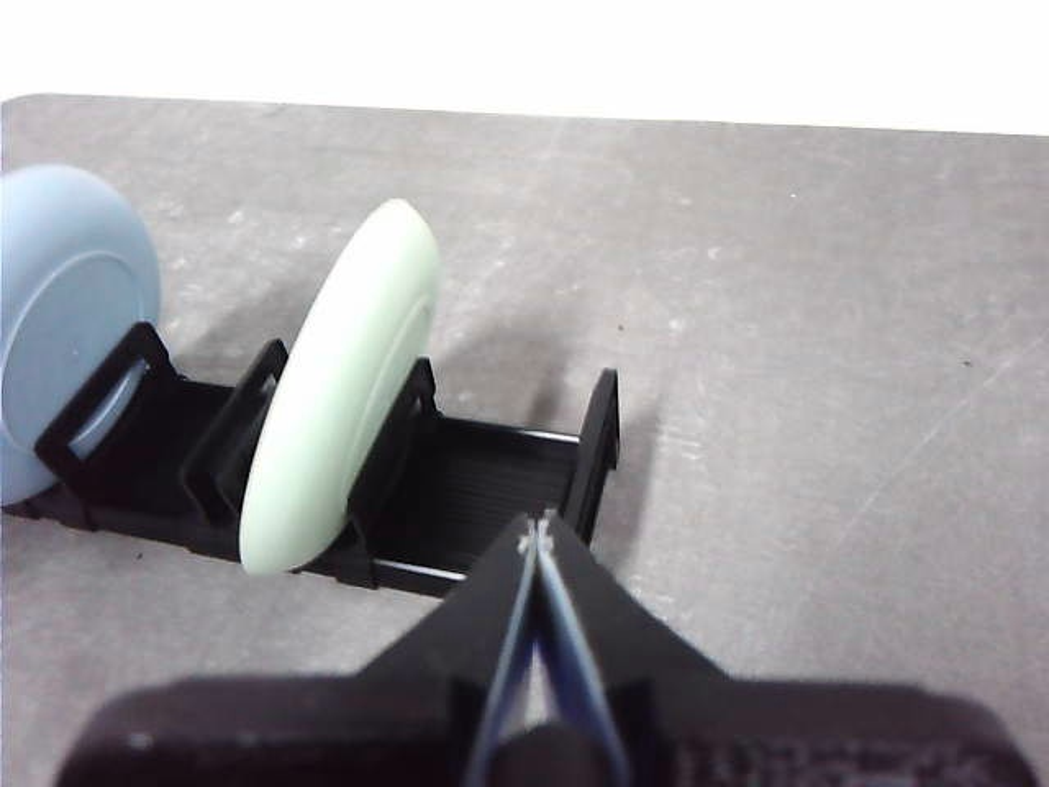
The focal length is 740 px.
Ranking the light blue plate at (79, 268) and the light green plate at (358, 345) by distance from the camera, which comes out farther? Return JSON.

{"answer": "light blue plate"}

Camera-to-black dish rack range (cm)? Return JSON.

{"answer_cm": 44.9}

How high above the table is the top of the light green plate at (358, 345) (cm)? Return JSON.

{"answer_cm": 19.4}

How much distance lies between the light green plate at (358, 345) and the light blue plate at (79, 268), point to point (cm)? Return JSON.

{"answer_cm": 20.9}

